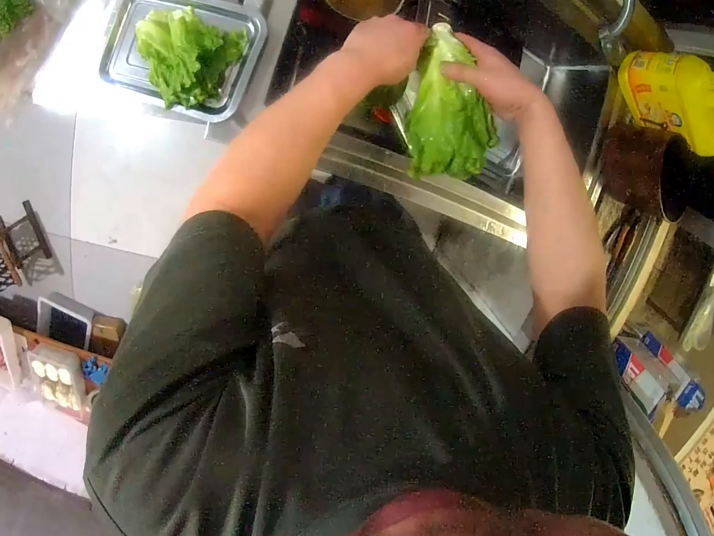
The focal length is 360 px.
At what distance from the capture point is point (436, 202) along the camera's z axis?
1.956 ft

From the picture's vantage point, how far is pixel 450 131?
0.391m

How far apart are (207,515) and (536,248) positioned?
0.373 m

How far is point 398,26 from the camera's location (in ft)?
1.150

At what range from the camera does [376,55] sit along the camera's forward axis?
0.336m

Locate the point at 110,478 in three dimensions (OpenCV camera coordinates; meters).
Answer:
(-0.124, 0.117, 0.133)

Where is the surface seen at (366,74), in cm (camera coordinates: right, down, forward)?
(1.8, -20.0, 33.6)

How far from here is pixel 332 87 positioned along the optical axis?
1.031ft

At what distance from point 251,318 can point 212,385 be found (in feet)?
0.191

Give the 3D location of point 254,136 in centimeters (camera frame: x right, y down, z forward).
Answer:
(-8.7, -11.6, 29.3)

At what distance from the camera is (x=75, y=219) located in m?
1.162

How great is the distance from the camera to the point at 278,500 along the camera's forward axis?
151 millimetres

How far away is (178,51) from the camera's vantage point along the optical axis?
0.389 metres

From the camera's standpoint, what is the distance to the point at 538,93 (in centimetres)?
31.7
